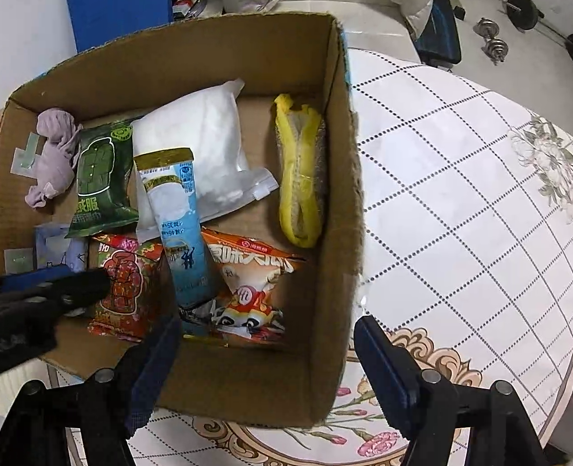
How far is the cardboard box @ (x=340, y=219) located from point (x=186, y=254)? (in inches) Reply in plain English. The Euclidean distance from the cardboard box @ (x=340, y=219) to point (x=186, y=254) measures 3.9 in.
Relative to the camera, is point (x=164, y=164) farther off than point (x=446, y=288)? No
